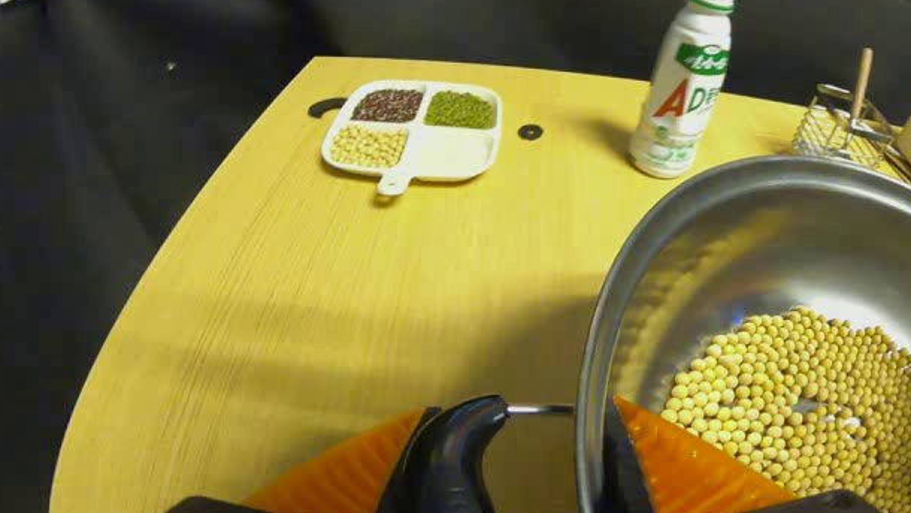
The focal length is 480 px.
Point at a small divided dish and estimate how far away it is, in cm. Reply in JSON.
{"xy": [447, 154], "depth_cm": 40.4}
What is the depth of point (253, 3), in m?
0.513
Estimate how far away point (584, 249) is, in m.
0.359
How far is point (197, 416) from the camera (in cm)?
20.4
